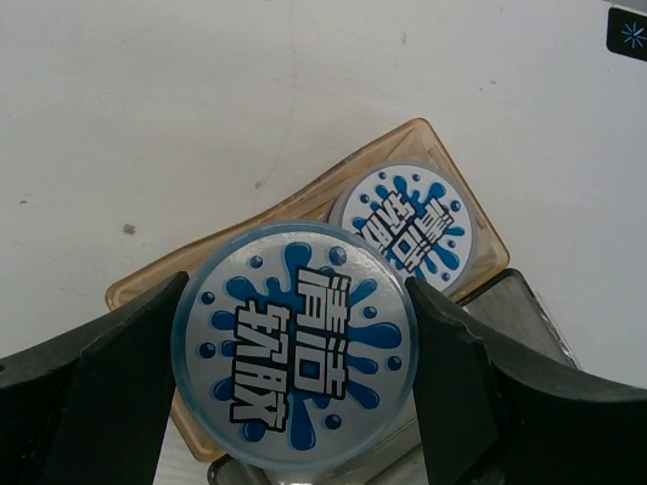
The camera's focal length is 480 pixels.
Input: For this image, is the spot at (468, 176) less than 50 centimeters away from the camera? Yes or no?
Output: yes
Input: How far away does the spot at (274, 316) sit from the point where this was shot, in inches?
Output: From where the picture was taken, the spot at (274, 316) is about 4.8 inches away.
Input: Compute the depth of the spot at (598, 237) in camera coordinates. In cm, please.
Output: The estimated depth of the spot at (598, 237) from the camera is 30.2 centimeters.
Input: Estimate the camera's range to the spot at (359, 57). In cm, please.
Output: The range from the camera to the spot at (359, 57) is 28.9 centimeters.
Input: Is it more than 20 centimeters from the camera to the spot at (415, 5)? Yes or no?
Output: yes
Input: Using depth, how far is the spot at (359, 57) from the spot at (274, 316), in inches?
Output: The segment joining the spot at (359, 57) and the spot at (274, 316) has a length of 8.5 inches.
